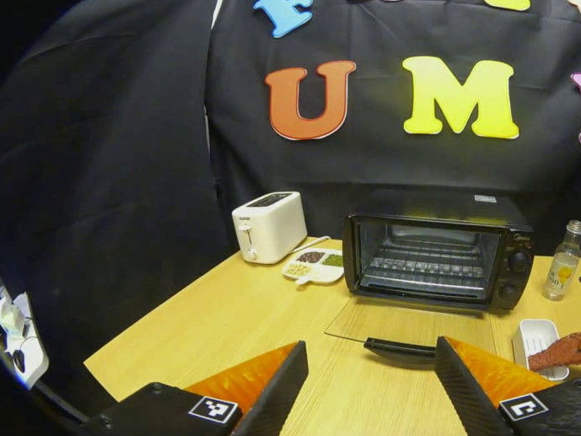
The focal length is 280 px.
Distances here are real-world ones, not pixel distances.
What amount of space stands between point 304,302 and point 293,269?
12.4 cm

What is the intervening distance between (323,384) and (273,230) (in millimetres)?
420

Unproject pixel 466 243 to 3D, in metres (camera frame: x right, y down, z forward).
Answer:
(0.399, 0.064, 0.517)

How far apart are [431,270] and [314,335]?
26.5 centimetres

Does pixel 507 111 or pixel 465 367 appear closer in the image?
pixel 465 367

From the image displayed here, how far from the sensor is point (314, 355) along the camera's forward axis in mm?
365

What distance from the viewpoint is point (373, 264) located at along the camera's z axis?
0.52m

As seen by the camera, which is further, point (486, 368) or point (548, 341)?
point (548, 341)

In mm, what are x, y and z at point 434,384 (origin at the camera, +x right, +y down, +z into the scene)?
(171, 256, 254)

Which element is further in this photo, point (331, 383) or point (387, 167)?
point (387, 167)

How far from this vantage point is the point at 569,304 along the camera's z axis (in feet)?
0.91

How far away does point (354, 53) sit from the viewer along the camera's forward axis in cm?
66.2

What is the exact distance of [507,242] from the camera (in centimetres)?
30.0

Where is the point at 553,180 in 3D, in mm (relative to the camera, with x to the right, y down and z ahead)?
(700, -140, 467)

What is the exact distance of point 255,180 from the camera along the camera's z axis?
2.963 ft

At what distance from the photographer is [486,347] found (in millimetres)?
282

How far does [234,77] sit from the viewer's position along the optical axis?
81.2 cm

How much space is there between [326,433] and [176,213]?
83.0 cm

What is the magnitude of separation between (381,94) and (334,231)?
491 millimetres

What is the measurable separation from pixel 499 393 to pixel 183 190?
0.95 meters

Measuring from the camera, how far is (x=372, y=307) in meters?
0.46

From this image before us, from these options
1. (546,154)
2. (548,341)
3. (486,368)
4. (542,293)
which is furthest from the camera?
(546,154)

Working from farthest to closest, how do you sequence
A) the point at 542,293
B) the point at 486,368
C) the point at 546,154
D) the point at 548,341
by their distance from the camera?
the point at 546,154, the point at 542,293, the point at 548,341, the point at 486,368
